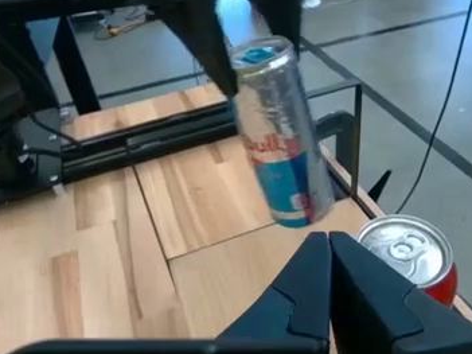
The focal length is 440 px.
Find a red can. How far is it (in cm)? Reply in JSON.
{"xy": [409, 244], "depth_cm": 24.9}
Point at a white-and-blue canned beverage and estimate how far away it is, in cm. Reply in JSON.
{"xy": [272, 108], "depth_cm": 27.6}
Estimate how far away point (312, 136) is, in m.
0.30
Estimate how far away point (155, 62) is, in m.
2.99
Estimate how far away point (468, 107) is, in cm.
228.7
